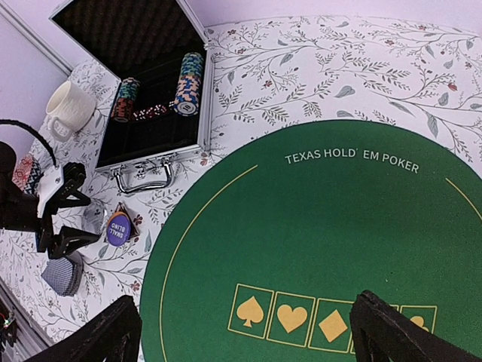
In the photo, does the purple button disc sit to the right or to the left of the fingertips?
left
Which way must the chrome handle move, left or right in the image, to line up with the gripper?
right
